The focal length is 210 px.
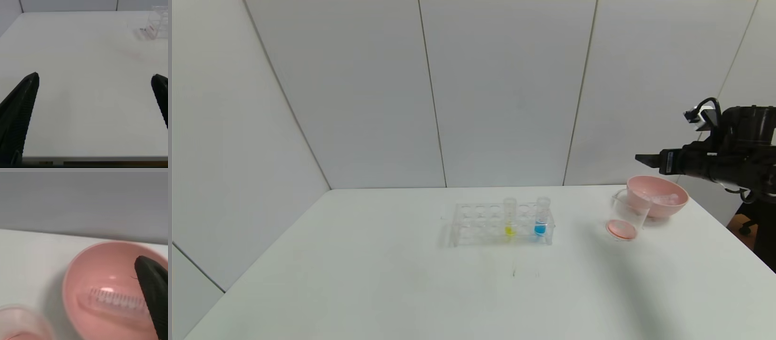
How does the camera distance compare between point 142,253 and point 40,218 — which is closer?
point 142,253

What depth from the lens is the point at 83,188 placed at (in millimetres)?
304

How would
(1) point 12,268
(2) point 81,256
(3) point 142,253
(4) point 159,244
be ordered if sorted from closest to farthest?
(2) point 81,256, (3) point 142,253, (1) point 12,268, (4) point 159,244

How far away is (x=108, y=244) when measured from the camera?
0.300 m

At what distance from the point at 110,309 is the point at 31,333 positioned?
0.377 ft

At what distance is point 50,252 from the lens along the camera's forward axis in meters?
0.361

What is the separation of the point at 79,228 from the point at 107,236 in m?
0.053

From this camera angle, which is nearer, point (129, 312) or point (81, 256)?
point (81, 256)

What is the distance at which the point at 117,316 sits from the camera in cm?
30.9

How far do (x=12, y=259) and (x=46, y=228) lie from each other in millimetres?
82

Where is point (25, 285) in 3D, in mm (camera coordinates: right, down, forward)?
(-91, 45, 321)

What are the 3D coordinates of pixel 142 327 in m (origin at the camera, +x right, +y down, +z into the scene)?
(0.078, 0.098, 0.308)

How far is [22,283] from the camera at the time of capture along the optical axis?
1.056 feet

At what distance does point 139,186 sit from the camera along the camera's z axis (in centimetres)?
30.6

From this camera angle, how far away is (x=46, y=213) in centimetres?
34.2

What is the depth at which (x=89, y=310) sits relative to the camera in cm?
30.2

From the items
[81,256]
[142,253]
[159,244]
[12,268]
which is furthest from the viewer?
[159,244]

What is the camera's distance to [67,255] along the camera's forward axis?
1.194 feet

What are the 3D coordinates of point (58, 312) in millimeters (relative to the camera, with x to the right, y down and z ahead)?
(-37, 82, 307)

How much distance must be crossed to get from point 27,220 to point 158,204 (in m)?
0.201

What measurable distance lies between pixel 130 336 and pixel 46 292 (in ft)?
0.437

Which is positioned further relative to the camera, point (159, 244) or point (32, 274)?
point (159, 244)

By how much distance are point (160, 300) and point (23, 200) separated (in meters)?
0.270
